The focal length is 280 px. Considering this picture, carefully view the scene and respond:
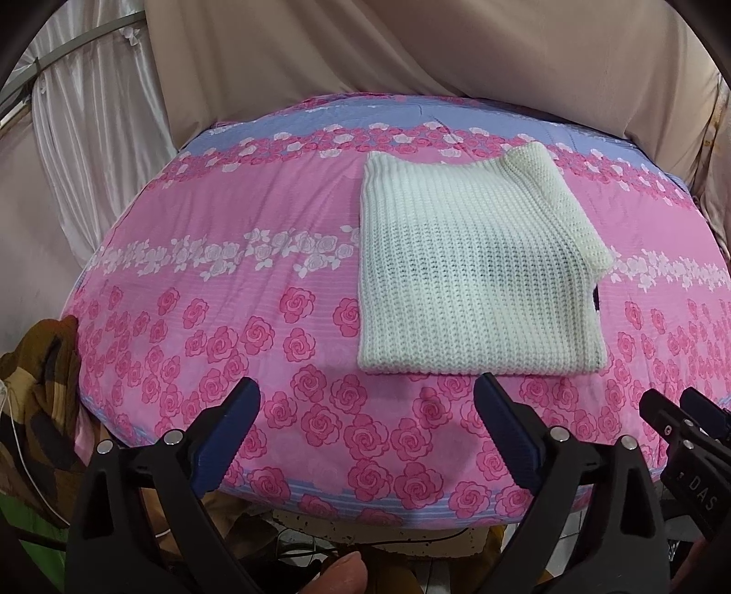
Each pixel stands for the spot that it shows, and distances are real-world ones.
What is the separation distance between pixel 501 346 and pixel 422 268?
0.270 feet

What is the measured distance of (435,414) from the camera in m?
0.202

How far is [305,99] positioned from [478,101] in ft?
1.516

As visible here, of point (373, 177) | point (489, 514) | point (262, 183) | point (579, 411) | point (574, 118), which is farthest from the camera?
point (574, 118)

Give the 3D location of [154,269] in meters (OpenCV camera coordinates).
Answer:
(-0.299, -0.040, 0.317)

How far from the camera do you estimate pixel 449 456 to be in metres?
0.179

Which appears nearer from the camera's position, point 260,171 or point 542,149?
point 542,149

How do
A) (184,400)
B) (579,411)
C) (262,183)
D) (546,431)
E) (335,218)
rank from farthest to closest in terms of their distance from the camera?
(262,183) → (335,218) → (184,400) → (579,411) → (546,431)

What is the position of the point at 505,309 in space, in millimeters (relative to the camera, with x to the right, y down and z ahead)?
(107, 9, 194)

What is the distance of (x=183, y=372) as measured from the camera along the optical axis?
23.2cm

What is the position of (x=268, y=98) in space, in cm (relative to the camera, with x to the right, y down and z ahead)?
(-26.0, -54.0, 58.7)

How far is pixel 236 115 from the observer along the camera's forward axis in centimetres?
61.2

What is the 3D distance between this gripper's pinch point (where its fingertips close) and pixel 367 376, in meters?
0.097

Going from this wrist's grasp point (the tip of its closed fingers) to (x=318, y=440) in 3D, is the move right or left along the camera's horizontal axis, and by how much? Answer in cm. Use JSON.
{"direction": "left", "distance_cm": 3.6}

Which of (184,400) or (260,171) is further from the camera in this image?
(260,171)

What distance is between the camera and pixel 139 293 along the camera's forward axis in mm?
294

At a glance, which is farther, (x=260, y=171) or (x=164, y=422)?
(x=260, y=171)

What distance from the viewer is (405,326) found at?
19.8 cm

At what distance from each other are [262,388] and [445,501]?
0.575ft

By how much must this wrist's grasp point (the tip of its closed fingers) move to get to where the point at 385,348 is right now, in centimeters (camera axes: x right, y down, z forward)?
(1.5, 0.1, 6.5)

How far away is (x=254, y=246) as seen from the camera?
1.013 ft

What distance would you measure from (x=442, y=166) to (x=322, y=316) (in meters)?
0.212

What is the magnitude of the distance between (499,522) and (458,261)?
21.5cm

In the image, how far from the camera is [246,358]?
236 mm

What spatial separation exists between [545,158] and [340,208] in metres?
0.254

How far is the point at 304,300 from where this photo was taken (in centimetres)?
26.6

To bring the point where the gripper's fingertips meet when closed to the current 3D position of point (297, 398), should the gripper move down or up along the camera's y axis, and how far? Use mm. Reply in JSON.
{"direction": "down", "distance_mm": 48}
